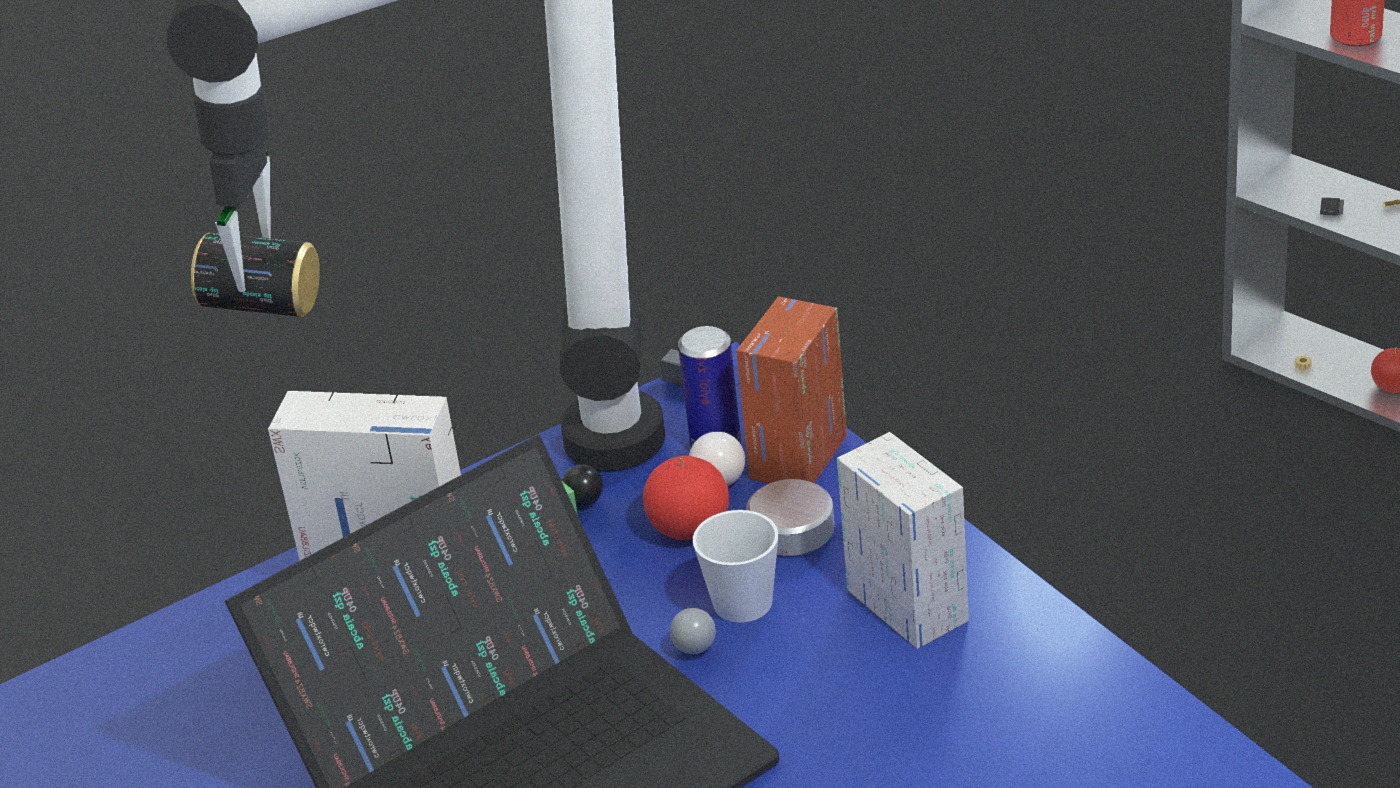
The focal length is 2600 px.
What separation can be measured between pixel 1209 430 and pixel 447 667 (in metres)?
2.004

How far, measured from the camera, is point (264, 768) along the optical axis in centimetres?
236.1

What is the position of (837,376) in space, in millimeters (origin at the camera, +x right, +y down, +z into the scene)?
(138, -18, 2621)

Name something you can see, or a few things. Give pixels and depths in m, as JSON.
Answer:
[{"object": "ball", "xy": [692, 631], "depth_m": 2.404}]

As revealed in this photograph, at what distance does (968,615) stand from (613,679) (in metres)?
0.336

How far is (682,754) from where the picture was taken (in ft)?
7.570

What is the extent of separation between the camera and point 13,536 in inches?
163.00

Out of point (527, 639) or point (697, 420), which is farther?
point (697, 420)

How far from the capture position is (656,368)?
4345mm

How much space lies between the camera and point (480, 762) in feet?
7.622

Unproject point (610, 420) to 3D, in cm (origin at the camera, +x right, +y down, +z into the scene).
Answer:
(-9.1, 2.7, 265.4)

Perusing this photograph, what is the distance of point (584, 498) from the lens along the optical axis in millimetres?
2601

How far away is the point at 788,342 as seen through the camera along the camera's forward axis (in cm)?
254.3

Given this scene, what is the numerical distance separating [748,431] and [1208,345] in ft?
6.012

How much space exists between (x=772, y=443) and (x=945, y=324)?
1.817m

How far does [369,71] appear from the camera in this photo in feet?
17.312

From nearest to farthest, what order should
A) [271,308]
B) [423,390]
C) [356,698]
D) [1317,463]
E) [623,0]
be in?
[356,698], [271,308], [1317,463], [423,390], [623,0]

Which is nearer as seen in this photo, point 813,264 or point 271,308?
point 271,308
